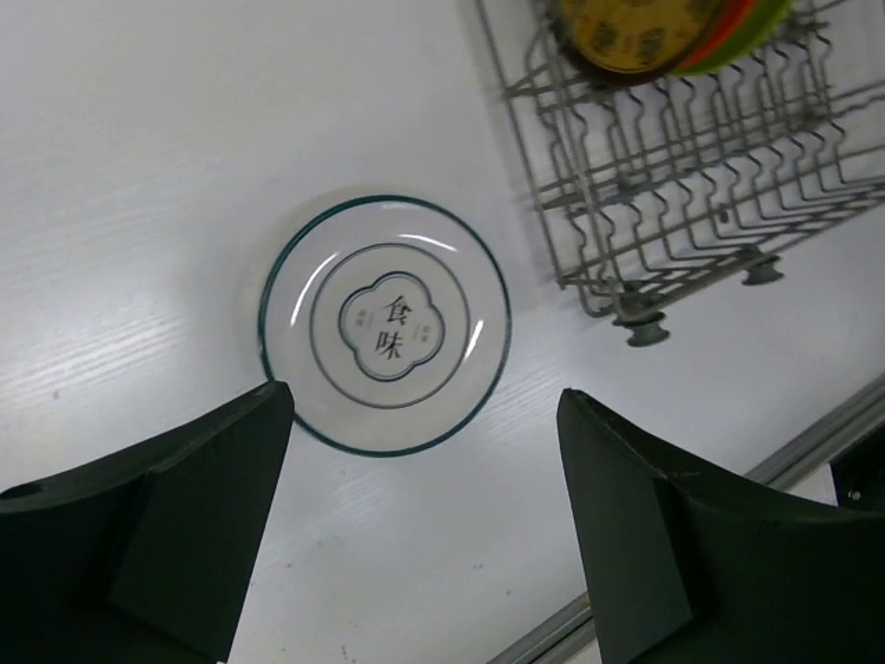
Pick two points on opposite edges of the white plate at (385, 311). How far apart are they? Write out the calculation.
True size ≈ 17.8 cm
Edge pixels: (316, 219), (455, 430)
Apparent size = √((455 − 316)² + (430 − 219)²) = 253 px
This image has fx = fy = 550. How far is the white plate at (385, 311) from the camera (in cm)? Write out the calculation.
Distance from the camera = focal length × true size / apparent size = 550 × 17.8 / 253 = 38.7 cm
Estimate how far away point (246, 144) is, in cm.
34.4
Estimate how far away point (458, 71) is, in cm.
39.2
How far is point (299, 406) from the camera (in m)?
0.368
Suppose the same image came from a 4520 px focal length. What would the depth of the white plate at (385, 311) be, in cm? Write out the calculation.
Distance from the camera = focal length × true size / apparent size = 4520 × 17.8 / 253 = 318.0 cm
